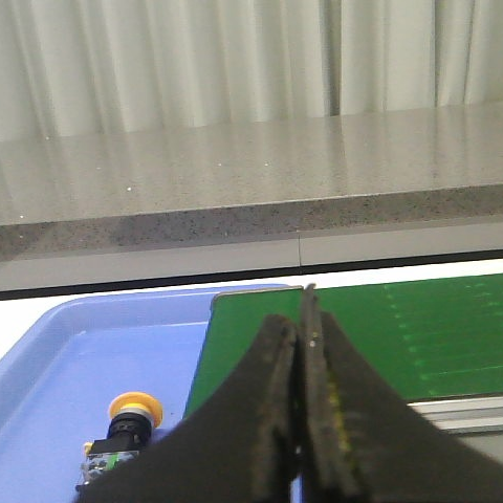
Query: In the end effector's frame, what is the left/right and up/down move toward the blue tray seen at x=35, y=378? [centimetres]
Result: The gripper should go 21.3 centimetres to the left and 19.4 centimetres down.
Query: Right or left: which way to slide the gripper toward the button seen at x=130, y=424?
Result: Left.
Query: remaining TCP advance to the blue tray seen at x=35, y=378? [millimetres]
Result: The blue tray seen at x=35, y=378: 267 millimetres.
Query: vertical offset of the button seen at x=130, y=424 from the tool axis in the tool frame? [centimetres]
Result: The TCP, moving up or down in gripper coordinates to center on the button seen at x=130, y=424, needs to go 16.4 centimetres down.
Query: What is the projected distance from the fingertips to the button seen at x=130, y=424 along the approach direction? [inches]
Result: Something like 6.9 inches.
